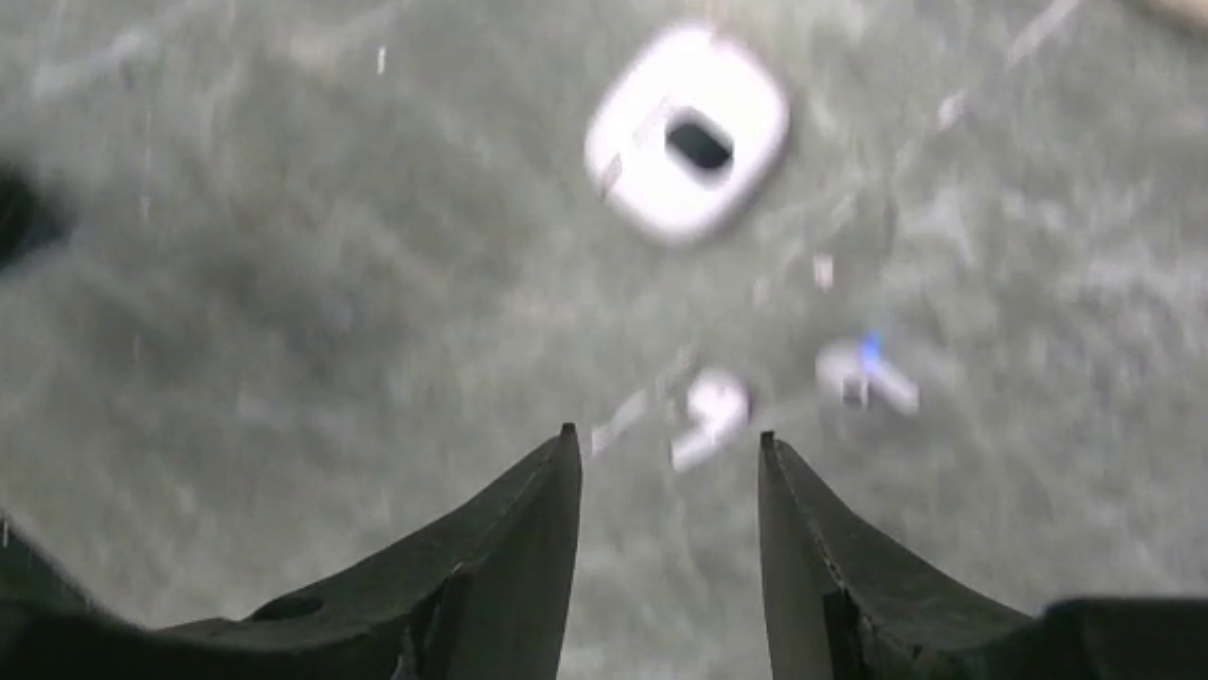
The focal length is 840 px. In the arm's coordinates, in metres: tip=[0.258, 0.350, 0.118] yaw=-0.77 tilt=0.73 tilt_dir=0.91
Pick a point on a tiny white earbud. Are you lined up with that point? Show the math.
Tiny white earbud: pixel (714, 402)
Spot straight below the gripper: (713, 368)
Error right in the picture ~ 0.001 m
Error up in the picture ~ -0.009 m
Picture right, in the arm's axes = (cos(yaw), sin(yaw)) = (cos(-0.77), sin(-0.77)) = (0.718, -0.696)
Picture up, in the arm's axes = (-sin(yaw), cos(yaw)) = (0.696, 0.718)
Move = error right * picture right + error up * picture up = 0.001 * (0.718, -0.696) + (-0.009) * (0.696, 0.718) = (-0.006, -0.007) m
Target = tip + move = (0.258, 0.350) + (-0.006, -0.007) = (0.252, 0.343) m
Distance to move = sqrt((-0.006)**2 + (-0.007)**2) = 0.009 m
Lined up (within 0.02 m)? 0.009 < 0.02, so yes
